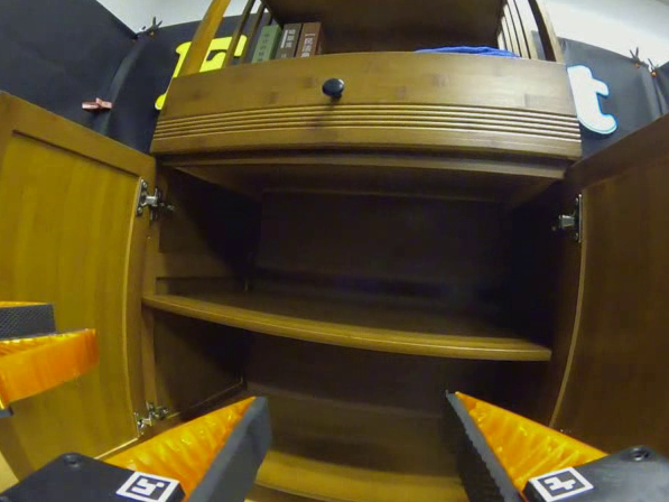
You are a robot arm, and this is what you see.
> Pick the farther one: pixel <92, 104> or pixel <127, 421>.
pixel <92, 104>
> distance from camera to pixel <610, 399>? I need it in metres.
~0.212 m
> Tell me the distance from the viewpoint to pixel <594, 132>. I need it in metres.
~0.804 m
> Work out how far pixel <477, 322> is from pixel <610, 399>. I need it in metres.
~0.307 m
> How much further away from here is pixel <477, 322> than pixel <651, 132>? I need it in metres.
~0.342 m
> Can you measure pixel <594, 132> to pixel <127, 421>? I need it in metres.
~1.340 m
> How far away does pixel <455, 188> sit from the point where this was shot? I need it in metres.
~0.499 m
